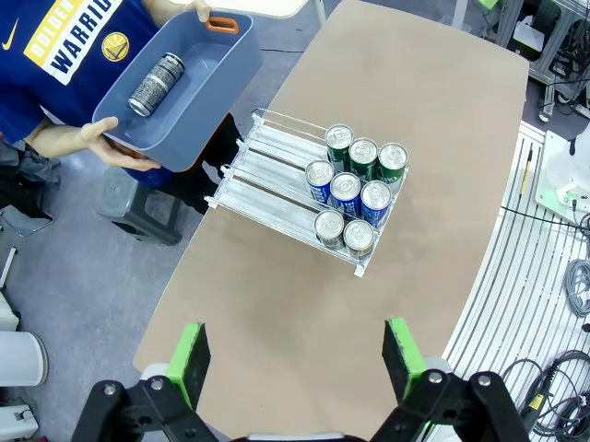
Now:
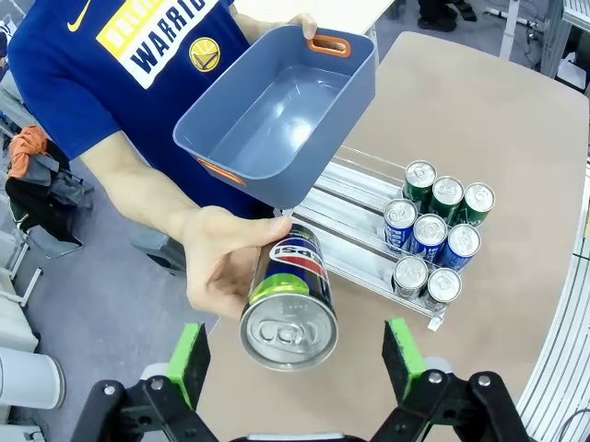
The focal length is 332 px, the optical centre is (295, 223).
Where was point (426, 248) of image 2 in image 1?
[342, 202]
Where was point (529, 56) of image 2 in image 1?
[487, 18]
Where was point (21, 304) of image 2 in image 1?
[0, 285]
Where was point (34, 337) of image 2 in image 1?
[14, 316]
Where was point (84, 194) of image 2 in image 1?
[51, 170]
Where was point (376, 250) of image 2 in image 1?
[306, 206]
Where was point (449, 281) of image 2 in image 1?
[363, 231]
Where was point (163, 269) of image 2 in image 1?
[130, 235]
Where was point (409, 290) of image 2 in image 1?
[330, 240]
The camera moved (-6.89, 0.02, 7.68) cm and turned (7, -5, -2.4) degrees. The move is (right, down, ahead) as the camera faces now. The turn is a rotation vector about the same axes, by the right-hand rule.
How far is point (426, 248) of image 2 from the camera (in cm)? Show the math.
Same point in image 1: (342, 202)
Lens distortion: too large to triangulate
Estimated depth ≈ 47.6 cm
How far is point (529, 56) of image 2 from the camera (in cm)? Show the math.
Same point in image 1: (487, 18)
Lens distortion: too large to triangulate
Estimated depth ≈ 172.7 cm
